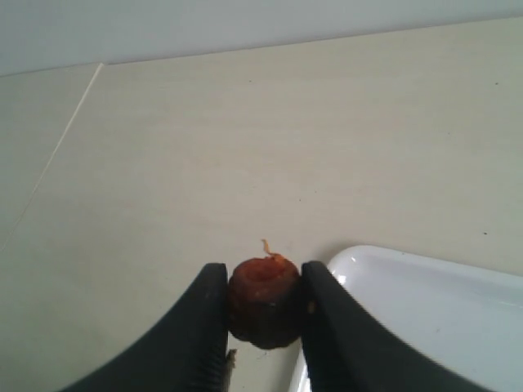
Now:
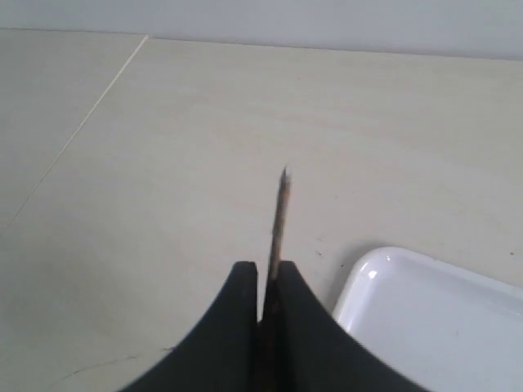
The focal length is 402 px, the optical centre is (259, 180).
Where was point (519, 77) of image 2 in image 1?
[468, 43]
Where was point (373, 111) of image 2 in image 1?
[327, 103]
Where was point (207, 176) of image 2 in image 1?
[171, 199]
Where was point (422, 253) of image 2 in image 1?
[392, 247]
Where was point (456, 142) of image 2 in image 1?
[412, 122]
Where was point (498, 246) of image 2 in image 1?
[469, 227]
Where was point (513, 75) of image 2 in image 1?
[462, 41]
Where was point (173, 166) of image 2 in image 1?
[138, 193]
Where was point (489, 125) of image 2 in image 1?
[444, 99]
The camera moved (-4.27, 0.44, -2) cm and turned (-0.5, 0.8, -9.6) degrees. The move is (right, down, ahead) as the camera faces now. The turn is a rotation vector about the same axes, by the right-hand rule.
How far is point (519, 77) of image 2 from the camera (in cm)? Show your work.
Same point in image 1: (468, 43)
Lens distortion: small
Without the rotation = (468, 43) rotated by (0.5, -0.8, 9.6) degrees = (482, 76)
Shift in x = 482 − 519 = -37 px
Pixels from centre = 482 − 259 = 223 px
Depth = (focal length × move right − pixels from centre × move ahead) / shift = (402 × (-4.27) − 223 × (-2)) / (-37) = (-1716.54 − (-446)) / (-37) = -1270.54 / (-37) = 34.3 cm
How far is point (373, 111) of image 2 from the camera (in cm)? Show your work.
Same point in image 1: (327, 103)
Lens distortion: small
Without the rotation = (327, 103) rotated by (0.5, -0.8, 9.6) degrees = (334, 112)
Shift in x = 334 − 373 = -39 px
Pixels from centre = 334 − 259 = 75 px
Depth = (focal length × move right − pixels from centre × move ahead) / shift = (402 × (-4.27) − 75 × (-2)) / (-39) = (-1716.54 − (-150)) / (-39) = -1566.54 / (-39) = 40.2 cm
